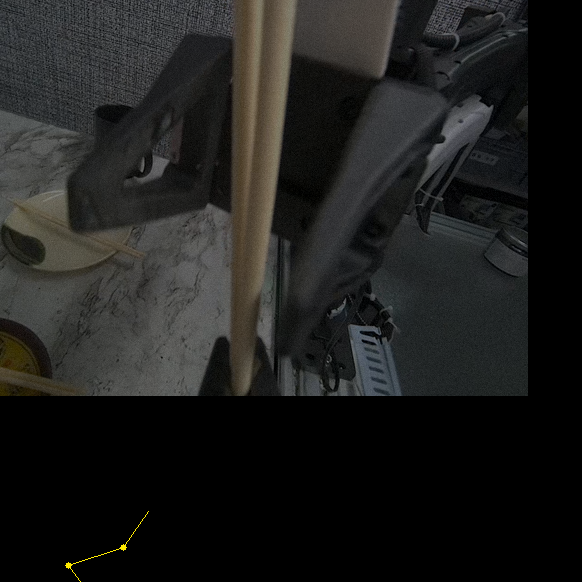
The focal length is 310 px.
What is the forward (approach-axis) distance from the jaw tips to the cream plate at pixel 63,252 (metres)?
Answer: 0.235
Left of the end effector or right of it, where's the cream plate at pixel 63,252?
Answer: left
